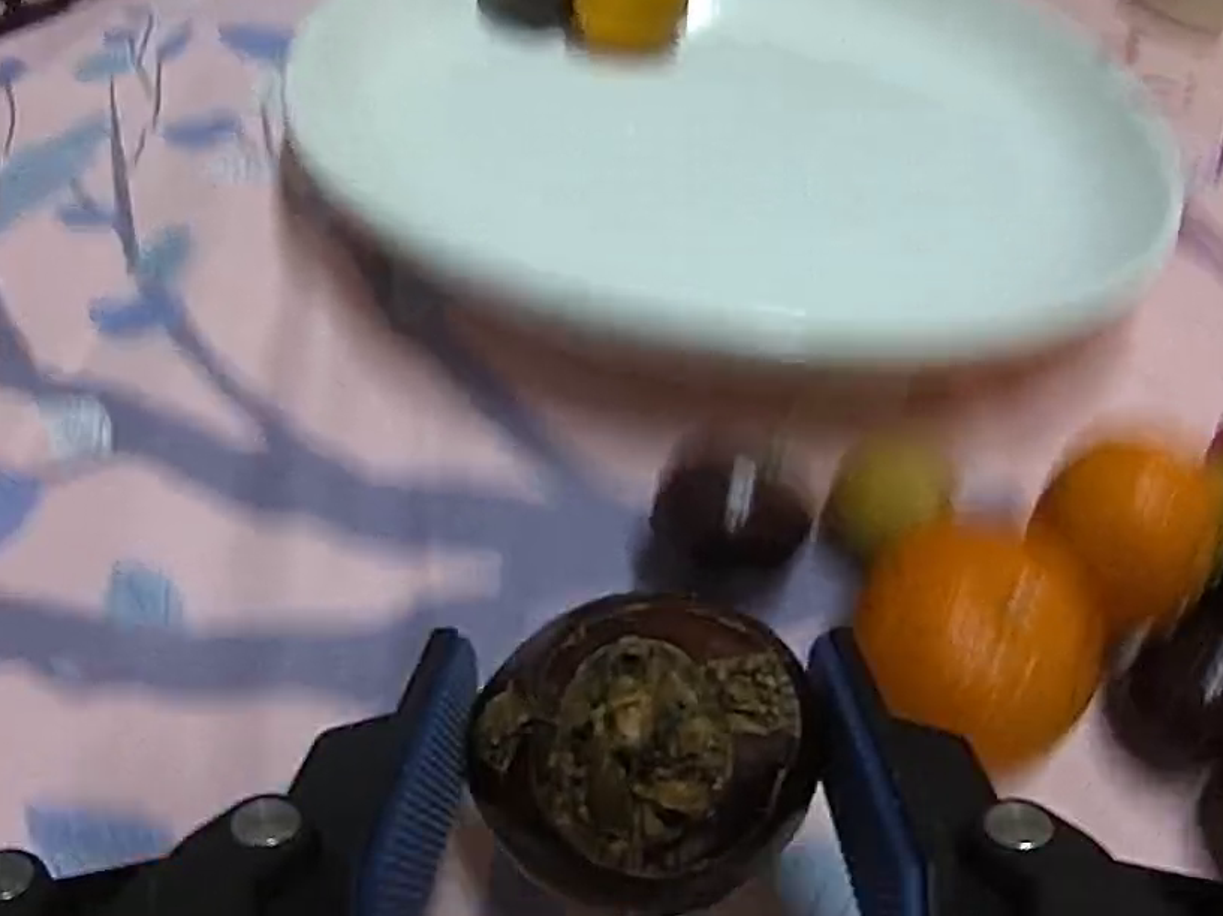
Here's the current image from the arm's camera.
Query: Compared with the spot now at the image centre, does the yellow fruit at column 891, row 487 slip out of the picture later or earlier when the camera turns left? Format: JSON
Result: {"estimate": "earlier"}
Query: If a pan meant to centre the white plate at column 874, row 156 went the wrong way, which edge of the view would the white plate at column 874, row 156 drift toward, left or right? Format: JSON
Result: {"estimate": "right"}
